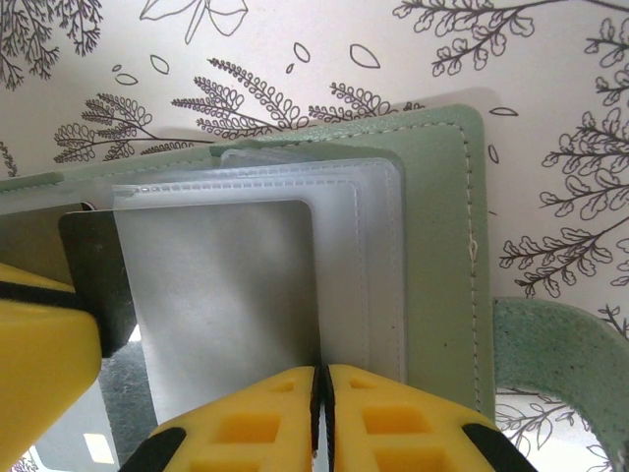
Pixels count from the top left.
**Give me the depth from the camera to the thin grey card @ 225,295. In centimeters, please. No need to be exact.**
9 centimeters

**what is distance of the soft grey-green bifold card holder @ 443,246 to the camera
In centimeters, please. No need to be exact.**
8 centimeters

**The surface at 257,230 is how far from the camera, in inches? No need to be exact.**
3 inches

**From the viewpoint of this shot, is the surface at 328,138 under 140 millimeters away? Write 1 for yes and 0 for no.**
1

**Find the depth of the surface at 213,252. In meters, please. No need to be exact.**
0.09 meters

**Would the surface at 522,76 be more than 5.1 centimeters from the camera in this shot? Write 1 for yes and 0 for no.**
1

